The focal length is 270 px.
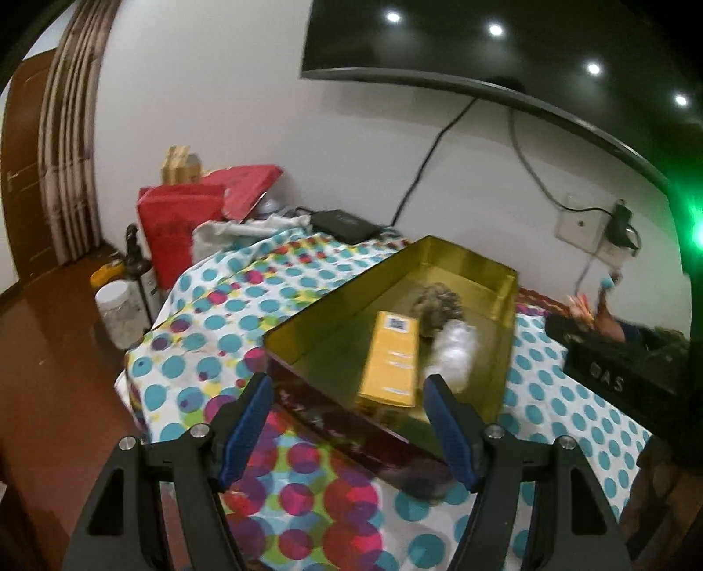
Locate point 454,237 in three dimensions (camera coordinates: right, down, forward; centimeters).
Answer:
(20.4, -12.5, 47.5)

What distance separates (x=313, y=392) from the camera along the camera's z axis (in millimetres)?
145

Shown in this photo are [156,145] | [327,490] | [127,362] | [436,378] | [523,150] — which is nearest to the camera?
[436,378]

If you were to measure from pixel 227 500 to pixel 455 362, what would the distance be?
0.188 metres

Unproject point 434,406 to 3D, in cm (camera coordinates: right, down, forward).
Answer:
(3.4, 4.1, 9.7)

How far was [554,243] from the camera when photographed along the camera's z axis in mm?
379

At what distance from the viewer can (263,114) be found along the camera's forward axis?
0.522 metres

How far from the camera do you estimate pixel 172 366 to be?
0.643 ft

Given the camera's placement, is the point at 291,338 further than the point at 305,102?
No

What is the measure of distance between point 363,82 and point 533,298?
0.523 m

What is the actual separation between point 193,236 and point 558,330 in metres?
0.467

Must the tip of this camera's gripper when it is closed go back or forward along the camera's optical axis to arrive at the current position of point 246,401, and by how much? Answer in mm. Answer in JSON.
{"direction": "back", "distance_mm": 43}

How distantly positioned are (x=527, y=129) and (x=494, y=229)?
0.204m

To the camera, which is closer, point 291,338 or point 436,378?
point 436,378

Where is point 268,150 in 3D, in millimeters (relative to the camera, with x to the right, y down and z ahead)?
(-192, -372, 564)

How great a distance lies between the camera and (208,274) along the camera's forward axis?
343mm

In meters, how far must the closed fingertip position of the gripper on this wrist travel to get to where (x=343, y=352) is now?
0.113

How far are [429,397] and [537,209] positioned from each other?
1.492 feet

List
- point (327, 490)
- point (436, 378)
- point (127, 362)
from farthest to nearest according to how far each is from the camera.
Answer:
point (127, 362) > point (327, 490) > point (436, 378)

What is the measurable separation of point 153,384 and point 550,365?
421 millimetres

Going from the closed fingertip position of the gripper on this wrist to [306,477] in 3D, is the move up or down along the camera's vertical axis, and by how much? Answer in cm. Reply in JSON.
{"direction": "down", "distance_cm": 7.6}

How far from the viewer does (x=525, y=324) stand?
1.074ft

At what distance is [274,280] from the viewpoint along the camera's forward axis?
33.4 centimetres

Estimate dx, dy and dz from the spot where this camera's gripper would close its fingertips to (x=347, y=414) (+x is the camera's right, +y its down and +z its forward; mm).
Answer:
(0, 25, 5)

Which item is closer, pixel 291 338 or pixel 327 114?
pixel 291 338

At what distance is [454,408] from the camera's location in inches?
3.34

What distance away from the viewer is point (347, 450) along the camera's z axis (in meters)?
0.155
